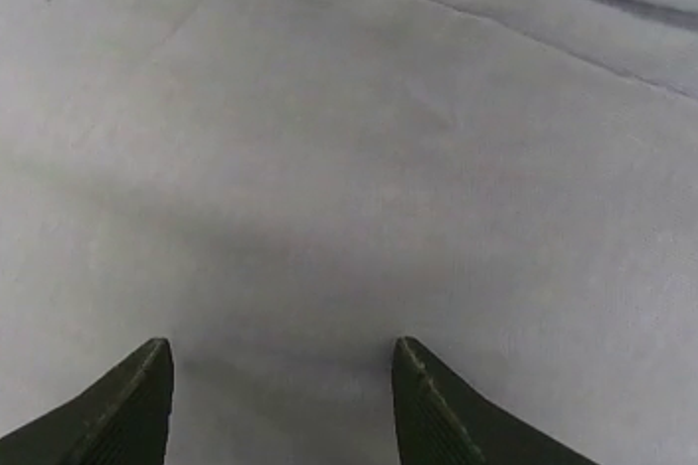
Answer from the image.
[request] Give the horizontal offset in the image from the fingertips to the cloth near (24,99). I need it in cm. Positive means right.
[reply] -5
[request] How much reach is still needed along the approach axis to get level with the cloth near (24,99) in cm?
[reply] 4
